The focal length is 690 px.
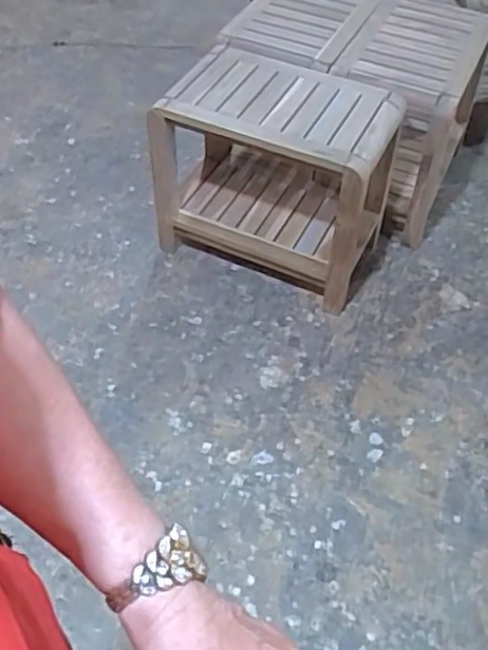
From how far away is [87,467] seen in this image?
15.69 inches

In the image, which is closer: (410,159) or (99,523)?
(99,523)

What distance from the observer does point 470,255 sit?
180.7cm

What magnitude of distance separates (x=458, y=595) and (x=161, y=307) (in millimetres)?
872

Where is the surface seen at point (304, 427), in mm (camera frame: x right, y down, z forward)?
(128, 213, 1482)

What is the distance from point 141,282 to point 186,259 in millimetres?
134

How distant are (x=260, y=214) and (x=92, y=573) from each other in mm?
1400

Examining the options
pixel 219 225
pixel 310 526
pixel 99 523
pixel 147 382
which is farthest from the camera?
pixel 219 225

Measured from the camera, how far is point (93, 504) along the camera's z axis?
393mm

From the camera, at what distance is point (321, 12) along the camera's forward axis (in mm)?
1749

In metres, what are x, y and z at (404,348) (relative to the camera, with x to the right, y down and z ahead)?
(0.371, 0.053, 1.611)

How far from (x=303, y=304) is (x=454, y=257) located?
1.452ft

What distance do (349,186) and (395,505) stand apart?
637mm

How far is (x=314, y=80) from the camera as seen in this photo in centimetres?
153.0

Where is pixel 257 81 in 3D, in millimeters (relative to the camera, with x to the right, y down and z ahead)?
(30, -552, 1521)

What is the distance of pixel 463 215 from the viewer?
1.873 meters

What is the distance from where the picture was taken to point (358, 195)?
1387 mm

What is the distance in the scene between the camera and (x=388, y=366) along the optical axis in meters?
1.573

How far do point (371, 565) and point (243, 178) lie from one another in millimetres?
992

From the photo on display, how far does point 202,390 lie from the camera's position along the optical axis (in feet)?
5.044

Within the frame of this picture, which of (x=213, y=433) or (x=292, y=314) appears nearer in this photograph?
(x=213, y=433)

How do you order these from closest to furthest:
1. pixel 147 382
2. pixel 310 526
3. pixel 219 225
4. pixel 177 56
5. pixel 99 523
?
1. pixel 99 523
2. pixel 310 526
3. pixel 147 382
4. pixel 219 225
5. pixel 177 56

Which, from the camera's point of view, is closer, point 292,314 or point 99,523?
point 99,523
